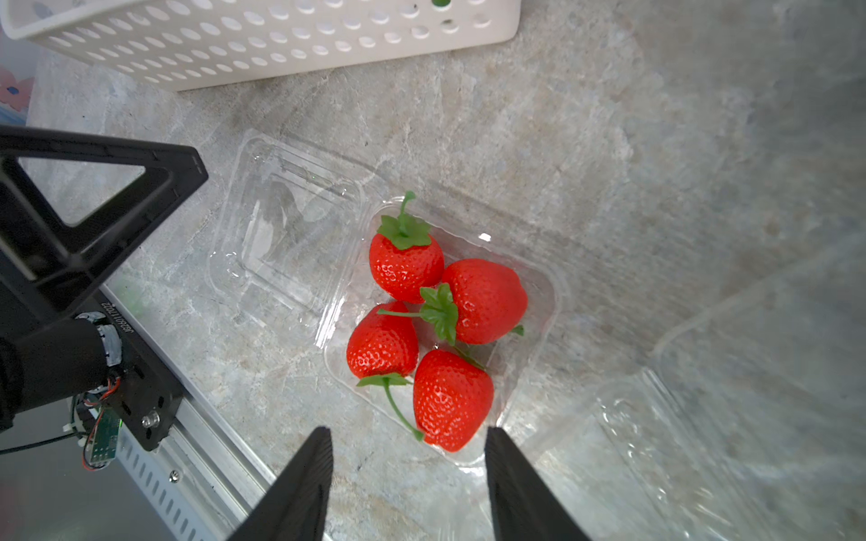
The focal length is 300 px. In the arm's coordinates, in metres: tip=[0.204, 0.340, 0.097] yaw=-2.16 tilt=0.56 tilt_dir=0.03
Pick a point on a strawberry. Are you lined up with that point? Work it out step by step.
Strawberry: at (407, 260)
Where the gripper would land: (450, 388)
Gap right in the picture ≈ -0.022 m
Gap up in the picture ≈ 0.055 m
Picture right, in the arm's axes = (cos(yaw), sin(yaw)) = (cos(-2.16), sin(-2.16)) = (-0.556, -0.831)
Picture up, in the arm's axes = (-sin(yaw), cos(yaw)) = (0.831, -0.556)
Move = gap right * picture right + gap up * picture up = -0.022 * (-0.556, -0.831) + 0.055 * (0.831, -0.556) = (0.058, -0.012) m
New position = tip + move = (0.204, 0.340) + (0.058, -0.012) = (0.262, 0.328) m
Length of the move = sqrt(0.058^2 + (-0.012)^2) = 0.059 m
Lined up (within 0.02 m)? 0.059 >= 0.02, so no
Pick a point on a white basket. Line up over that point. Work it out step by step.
White basket: at (178, 43)
Where the gripper would land: (450, 388)
Gap right in the picture ≈ -0.152 m
Gap up in the picture ≈ 0.169 m
Picture right, in the arm's axes = (cos(yaw), sin(yaw)) = (cos(-2.16), sin(-2.16)) = (-0.556, -0.831)
Picture up, in the arm's axes = (-sin(yaw), cos(yaw)) = (0.831, -0.556)
Move = gap right * picture right + gap up * picture up = -0.152 * (-0.556, -0.831) + 0.169 * (0.831, -0.556) = (0.225, 0.032) m
New position = tip + move = (0.204, 0.340) + (0.225, 0.032) = (0.429, 0.372) m
Length of the move = sqrt(0.225^2 + 0.032^2) = 0.227 m
Already lined up (within 0.02 m)? 0.227 >= 0.02, so no
